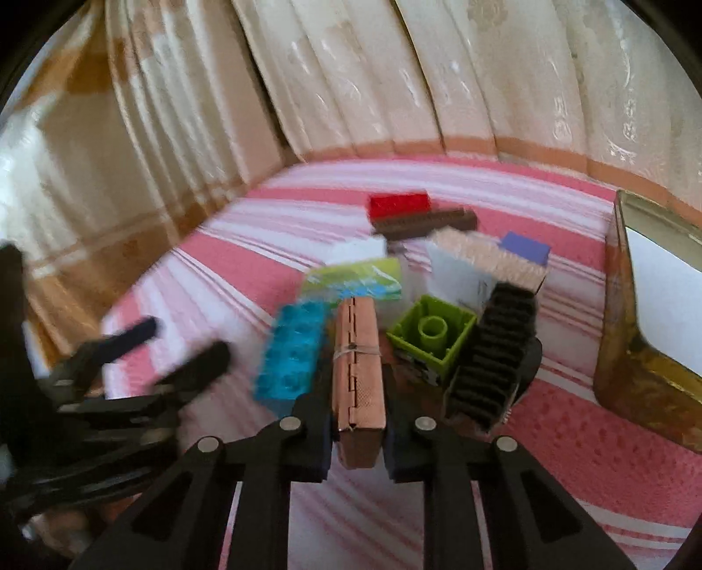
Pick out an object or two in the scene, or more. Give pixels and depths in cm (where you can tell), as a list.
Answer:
- red box (397, 204): 25.2 cm
- open gold tin box (650, 307)
- brown bar (426, 222): 23.2 cm
- green hollow brick (432, 340): 11.3 cm
- blue brick (292, 355): 13.3 cm
- green-and-white packet (356, 279): 18.2 cm

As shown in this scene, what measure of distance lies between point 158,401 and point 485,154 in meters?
0.476

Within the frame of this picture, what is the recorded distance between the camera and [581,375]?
11.1 cm

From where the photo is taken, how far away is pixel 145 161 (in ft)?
2.378

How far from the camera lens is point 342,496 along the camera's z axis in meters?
0.109

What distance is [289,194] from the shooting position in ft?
1.441

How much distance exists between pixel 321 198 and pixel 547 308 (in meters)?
0.329

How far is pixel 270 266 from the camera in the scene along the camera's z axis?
0.914ft

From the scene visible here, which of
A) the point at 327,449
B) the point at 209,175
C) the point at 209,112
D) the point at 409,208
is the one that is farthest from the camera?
the point at 209,175

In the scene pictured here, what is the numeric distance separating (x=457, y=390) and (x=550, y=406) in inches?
2.64

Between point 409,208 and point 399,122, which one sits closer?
point 409,208

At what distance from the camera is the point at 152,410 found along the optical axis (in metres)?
0.078

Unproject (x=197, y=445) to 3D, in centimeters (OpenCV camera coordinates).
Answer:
(-4.6, 4.2, 6.1)

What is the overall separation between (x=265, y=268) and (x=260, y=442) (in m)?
0.238

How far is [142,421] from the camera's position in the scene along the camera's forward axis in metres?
0.072

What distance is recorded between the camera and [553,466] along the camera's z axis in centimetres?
8.6

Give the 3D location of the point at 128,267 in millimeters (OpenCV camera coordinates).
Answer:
(-899, -140, 787)

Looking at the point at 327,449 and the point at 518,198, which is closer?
the point at 327,449
